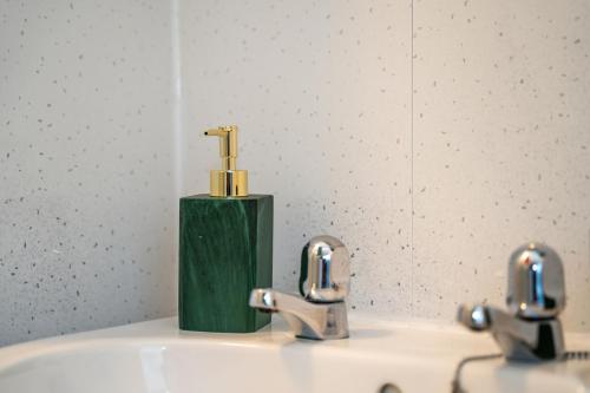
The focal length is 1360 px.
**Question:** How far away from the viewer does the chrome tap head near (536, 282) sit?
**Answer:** 122.2 cm

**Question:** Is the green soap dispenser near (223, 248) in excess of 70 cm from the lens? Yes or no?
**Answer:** yes

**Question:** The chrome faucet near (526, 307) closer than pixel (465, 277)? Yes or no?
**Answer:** yes

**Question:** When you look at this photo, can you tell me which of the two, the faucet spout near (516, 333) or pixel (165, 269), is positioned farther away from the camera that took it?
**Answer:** pixel (165, 269)

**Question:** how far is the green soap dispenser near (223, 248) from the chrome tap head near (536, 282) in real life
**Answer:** 35.6 cm

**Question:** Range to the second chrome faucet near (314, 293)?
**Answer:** 137.2 cm

